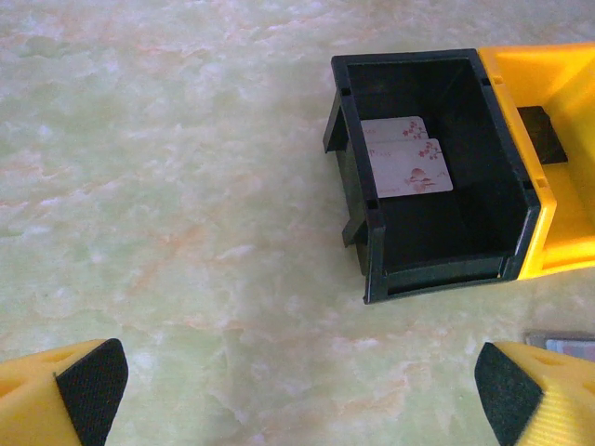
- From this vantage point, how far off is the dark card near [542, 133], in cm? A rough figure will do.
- 35cm or so.
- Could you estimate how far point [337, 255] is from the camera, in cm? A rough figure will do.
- 30cm from the camera.
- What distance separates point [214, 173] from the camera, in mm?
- 320mm.
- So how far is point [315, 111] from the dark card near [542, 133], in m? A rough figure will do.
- That's roughly 0.22m.
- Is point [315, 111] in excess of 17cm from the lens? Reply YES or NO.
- YES
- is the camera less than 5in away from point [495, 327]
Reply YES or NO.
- NO
